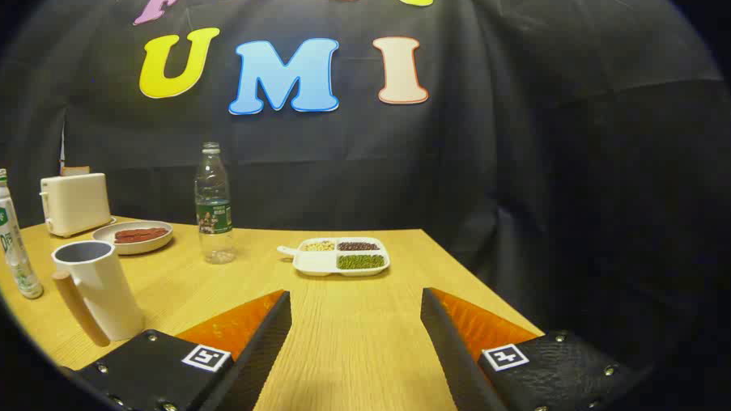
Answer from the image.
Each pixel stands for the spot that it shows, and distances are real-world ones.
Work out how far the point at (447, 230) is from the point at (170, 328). Around 80.9 centimetres, point to point.
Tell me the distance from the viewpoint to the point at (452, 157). The depth is 79.8 centimetres.
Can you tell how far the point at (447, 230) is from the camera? The camera is 84.7 centimetres from the point at (447, 230).
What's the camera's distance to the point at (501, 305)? Around 28.7 centimetres.
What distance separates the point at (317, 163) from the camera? About 74.9 centimetres.
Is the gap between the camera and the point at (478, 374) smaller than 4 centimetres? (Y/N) N
